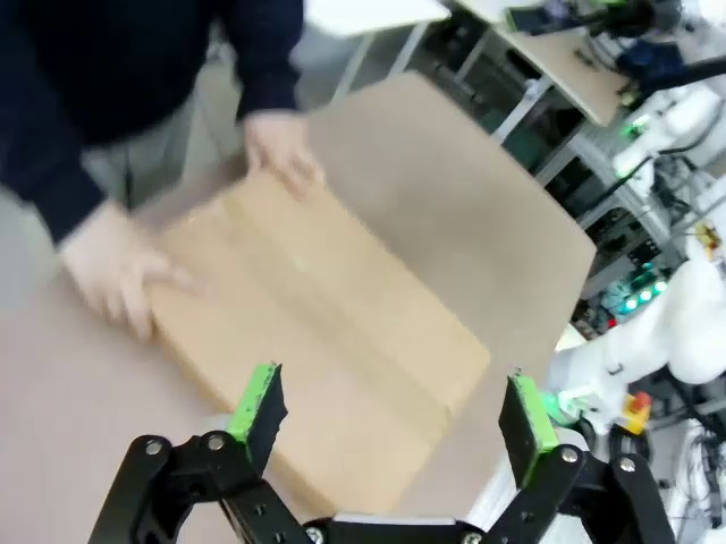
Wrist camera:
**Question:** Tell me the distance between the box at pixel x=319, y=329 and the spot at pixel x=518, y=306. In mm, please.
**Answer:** Approx. 397 millimeters

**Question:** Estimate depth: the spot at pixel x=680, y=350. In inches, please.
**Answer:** Approx. 19.4 inches

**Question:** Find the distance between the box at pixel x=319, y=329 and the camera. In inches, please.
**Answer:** Approx. 16.1 inches

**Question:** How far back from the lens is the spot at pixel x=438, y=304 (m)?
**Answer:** Approx. 0.475 meters

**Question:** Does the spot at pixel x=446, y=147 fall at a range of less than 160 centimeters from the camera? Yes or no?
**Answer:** Yes

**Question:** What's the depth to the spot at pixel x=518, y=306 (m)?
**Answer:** Approx. 0.661 meters

